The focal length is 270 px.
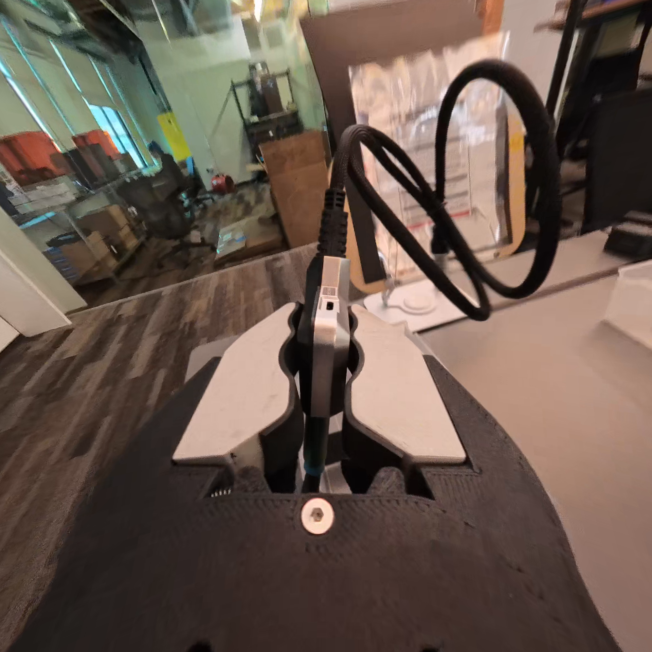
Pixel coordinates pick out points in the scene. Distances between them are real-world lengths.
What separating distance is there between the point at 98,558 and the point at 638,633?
0.430m

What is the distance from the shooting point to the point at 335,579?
0.043m

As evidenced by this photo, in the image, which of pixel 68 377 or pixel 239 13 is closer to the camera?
pixel 68 377

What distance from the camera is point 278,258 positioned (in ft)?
9.223

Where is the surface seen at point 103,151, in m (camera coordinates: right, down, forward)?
(-3.058, -2.395, 3.764)

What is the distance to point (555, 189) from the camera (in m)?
0.102

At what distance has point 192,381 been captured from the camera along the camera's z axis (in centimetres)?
8.4

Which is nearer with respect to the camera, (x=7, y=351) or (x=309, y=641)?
(x=309, y=641)

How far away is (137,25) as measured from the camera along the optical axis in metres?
4.532

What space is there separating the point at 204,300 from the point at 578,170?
13.397 feet

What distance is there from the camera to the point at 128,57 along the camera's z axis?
4774 millimetres

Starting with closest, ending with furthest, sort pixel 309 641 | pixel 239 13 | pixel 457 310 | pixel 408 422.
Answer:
pixel 309 641, pixel 408 422, pixel 457 310, pixel 239 13

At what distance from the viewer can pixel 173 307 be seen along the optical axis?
7.983ft

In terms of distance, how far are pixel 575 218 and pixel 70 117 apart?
6769mm

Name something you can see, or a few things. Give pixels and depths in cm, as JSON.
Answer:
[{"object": "switch", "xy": [326, 331], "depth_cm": 9.8}]

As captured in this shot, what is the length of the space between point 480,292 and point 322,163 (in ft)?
8.982

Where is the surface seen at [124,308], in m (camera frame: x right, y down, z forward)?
(-1.930, -0.168, 2.624)

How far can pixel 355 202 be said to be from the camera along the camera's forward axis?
1.470 ft
